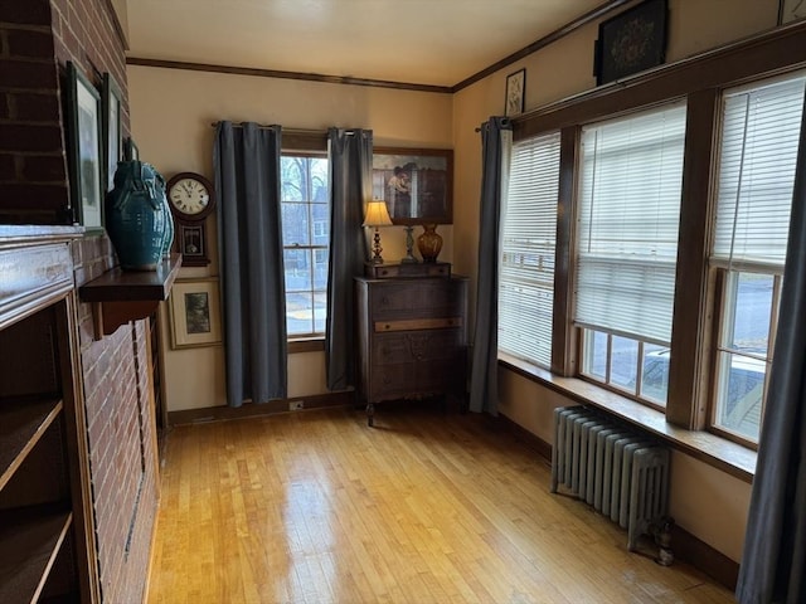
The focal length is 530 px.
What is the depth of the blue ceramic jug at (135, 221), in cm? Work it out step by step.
Edge pixels: (134, 159), (142, 270)
Physical size ≈ 35.8 cm
Size in the image = √((142 - 134)² + (270 - 159)²) = 111 px
Depth = focal length × physical size / size in the image = 530 × 35.8 / 111 = 170.9 cm
